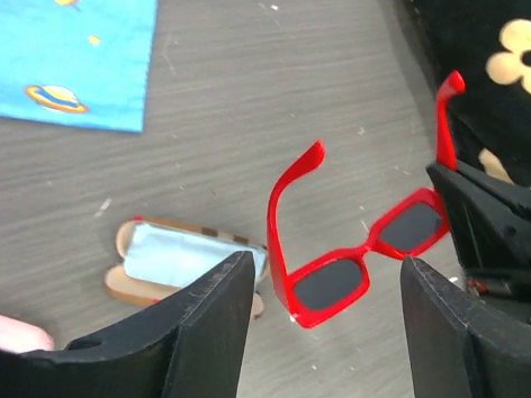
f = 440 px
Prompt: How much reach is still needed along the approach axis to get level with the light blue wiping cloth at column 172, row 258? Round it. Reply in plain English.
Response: The remaining forward travel before the fingers are even with the light blue wiping cloth at column 172, row 258 is 17 cm.

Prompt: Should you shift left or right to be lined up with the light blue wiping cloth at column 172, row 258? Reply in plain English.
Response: Relative to my fingers, the light blue wiping cloth at column 172, row 258 is on my left.

